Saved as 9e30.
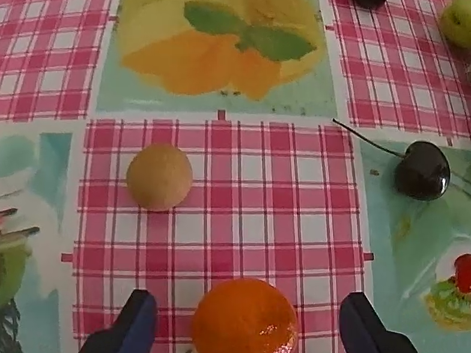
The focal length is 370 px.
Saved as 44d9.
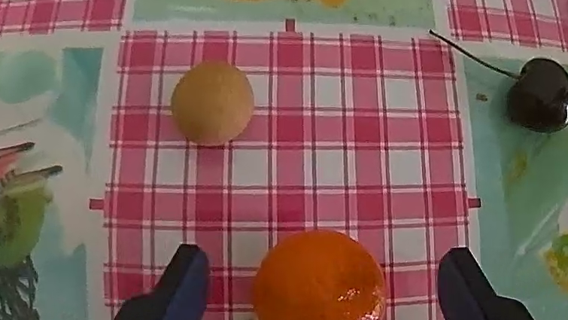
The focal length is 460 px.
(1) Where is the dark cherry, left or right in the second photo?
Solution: right
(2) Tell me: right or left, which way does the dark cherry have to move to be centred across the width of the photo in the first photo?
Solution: left
